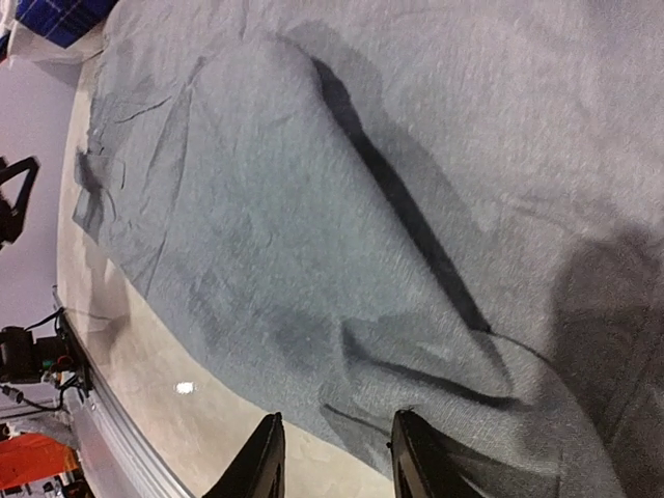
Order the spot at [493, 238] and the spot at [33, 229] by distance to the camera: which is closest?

The spot at [493, 238].

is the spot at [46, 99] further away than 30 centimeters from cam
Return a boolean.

True

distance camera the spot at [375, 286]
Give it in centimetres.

11.5 centimeters.

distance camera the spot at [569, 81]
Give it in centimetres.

8.8 centimeters.

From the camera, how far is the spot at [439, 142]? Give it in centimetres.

11.3 centimeters.

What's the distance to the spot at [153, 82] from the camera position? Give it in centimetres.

24.9 centimeters.

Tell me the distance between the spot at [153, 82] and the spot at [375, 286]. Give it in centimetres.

26.2 centimeters.

